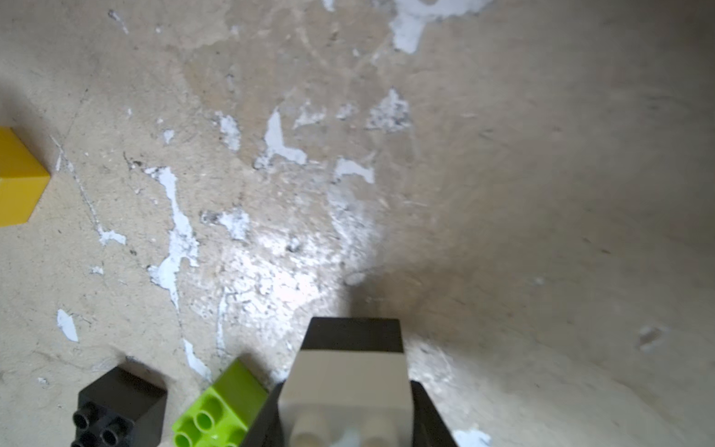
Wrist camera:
- the white brick at column 346, row 406 depth (from camera): 7.4 centimeters
- the surface at column 78, row 248 depth (from camera): 14.7 centimeters
- the surface at column 529, row 305 depth (from camera): 11.3 centimeters
- the surface at column 561, row 168 depth (from camera): 10.3 centimeters
- the surface at column 243, row 98 depth (from camera): 11.9 centimeters
- the surface at column 506, row 26 depth (from camera): 9.9 centimeters
- the surface at column 582, row 22 or the surface at column 61, row 329 farther away: The surface at column 61, row 329
- the surface at column 529, row 305 ↔ the white brick at column 346, row 406 distance: 7.5 centimeters
